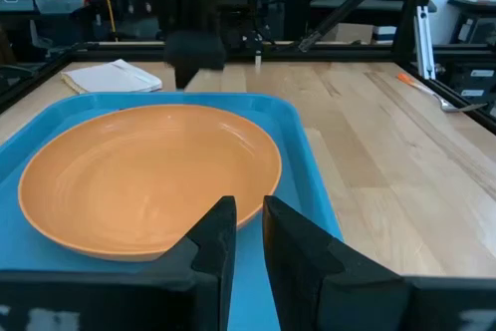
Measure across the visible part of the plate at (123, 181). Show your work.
Real span ~ 24.6 cm
Edge pixels: (30, 222), (269, 135)
Span in pixels = sqrt((269 - 30)**2 + (222 - 135)**2) = 254 px
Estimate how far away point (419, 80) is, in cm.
61.9
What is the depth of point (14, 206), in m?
0.316
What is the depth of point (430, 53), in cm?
63.0
